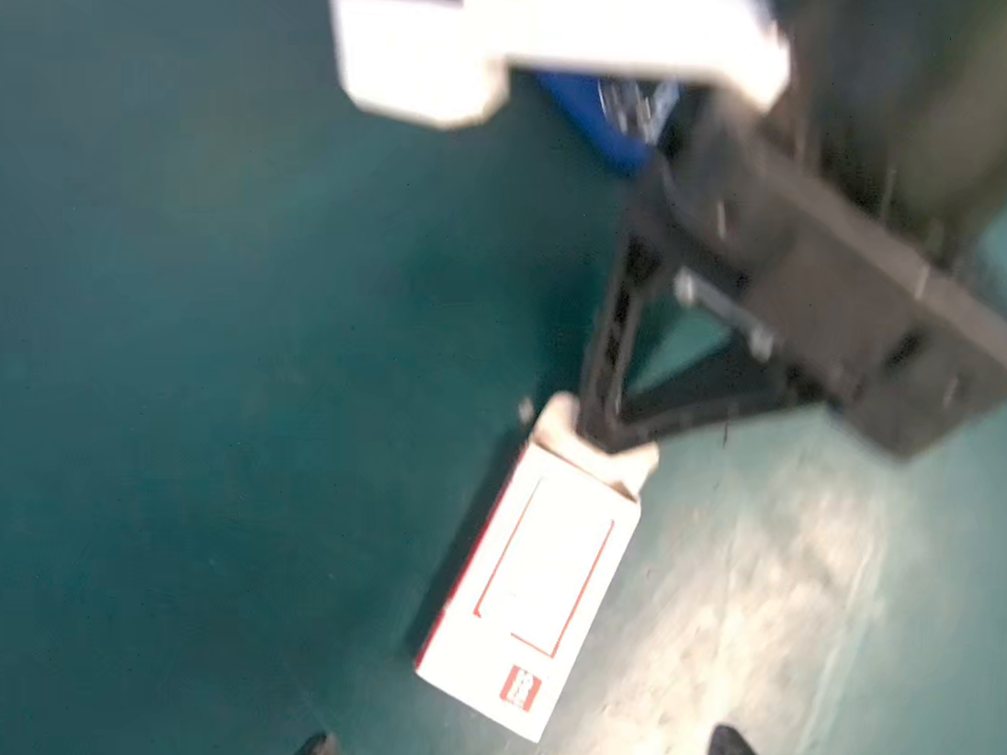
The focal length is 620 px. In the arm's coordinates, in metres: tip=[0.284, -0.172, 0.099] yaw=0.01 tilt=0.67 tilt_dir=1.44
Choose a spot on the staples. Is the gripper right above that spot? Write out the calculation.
Staples: at (534, 588)
Where the gripper would land: (485, 638)
Offset right in the picture ≈ 0.013 m
Offset up in the picture ≈ 0.012 m
Picture right, in the arm's axes = (cos(yaw), sin(yaw)) = (cos(0.01), sin(0.01)) = (1.000, 0.010)
Picture up, in the arm's axes = (-sin(yaw), cos(yaw)) = (-0.010, 1.000)
Move = offset right × picture right + offset up × picture up = 0.013 × (1.000, 0.010) + 0.012 × (-0.010, 1.000) = (0.013, 0.012) m
Goal = tip + move = (0.284, -0.172) + (0.013, 0.012) = (0.297, -0.160) m
Length of the move = √(0.013² + 0.012²) = 0.018 m
Lined up (within 0.02 m)? 0.018 < 0.02, so yes
